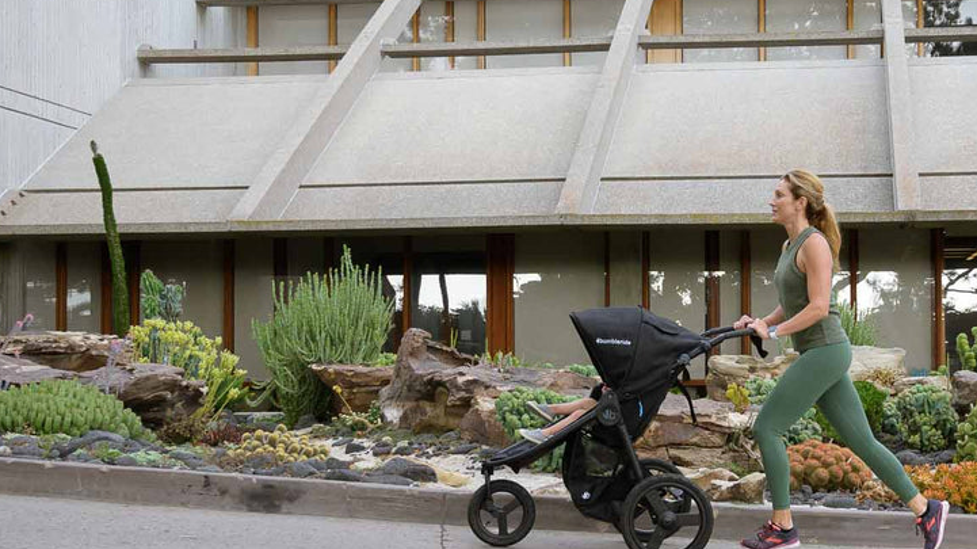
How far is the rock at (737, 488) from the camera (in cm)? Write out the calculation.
Endpoints: (709, 491), (765, 491)
Actual size ~ 36.3 cm
Apparent size = 765 - 709 = 56 px
Focal length ~ 1340 px
Distance = focal length * actual size / apparent size = 1340 * 36.3 / 56 = 868.6 cm
